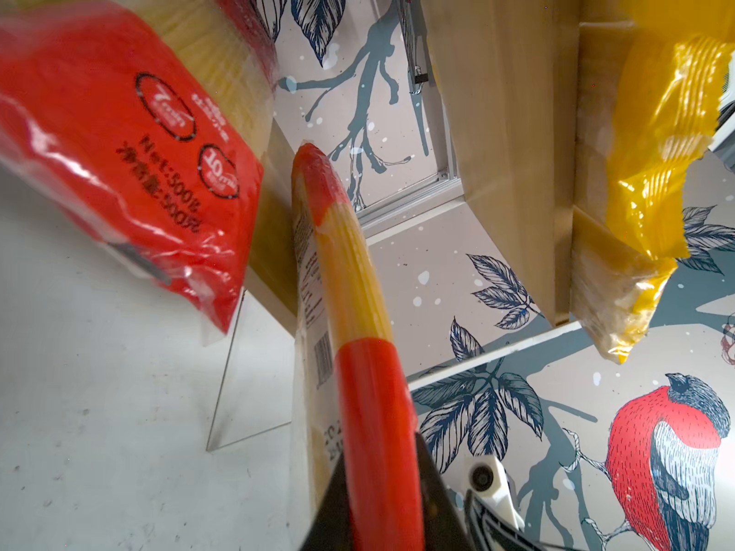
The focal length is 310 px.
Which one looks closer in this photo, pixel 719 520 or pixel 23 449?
pixel 23 449

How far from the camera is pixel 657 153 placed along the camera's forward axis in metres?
0.108

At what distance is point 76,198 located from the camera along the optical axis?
0.078 m

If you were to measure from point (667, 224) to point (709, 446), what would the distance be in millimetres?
704

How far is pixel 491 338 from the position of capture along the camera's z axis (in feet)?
2.307

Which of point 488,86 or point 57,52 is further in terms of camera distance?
point 488,86

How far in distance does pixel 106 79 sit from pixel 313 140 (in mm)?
605

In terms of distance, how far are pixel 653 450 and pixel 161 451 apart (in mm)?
782

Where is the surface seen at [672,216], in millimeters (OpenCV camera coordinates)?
(132, -24, 126)

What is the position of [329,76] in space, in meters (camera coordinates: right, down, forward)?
(-0.067, -0.334, 0.553)

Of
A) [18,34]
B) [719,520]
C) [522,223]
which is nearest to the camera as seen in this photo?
[18,34]

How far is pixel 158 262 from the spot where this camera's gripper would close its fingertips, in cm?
8.4

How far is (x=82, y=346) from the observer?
234 millimetres

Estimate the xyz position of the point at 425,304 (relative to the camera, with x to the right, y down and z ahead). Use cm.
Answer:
(14.8, 6.8, 78.0)

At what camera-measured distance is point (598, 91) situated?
0.385ft

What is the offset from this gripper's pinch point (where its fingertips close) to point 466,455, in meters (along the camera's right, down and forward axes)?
(0.210, 0.311, 0.567)

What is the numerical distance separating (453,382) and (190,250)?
700 millimetres

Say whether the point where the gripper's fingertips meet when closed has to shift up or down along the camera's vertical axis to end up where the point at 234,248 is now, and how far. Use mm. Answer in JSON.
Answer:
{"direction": "up", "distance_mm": 58}

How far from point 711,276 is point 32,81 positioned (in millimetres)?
931

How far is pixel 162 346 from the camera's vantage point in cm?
29.4

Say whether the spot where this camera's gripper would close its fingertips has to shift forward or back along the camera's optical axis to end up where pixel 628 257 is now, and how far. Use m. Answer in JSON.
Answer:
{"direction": "forward", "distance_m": 0.052}

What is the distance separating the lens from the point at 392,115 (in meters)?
0.657

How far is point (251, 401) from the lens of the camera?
14.86 inches

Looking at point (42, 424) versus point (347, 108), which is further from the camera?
point (347, 108)

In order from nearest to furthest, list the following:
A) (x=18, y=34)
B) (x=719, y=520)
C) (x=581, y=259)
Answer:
(x=18, y=34) < (x=581, y=259) < (x=719, y=520)

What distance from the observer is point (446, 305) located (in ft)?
2.494

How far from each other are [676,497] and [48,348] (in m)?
0.888
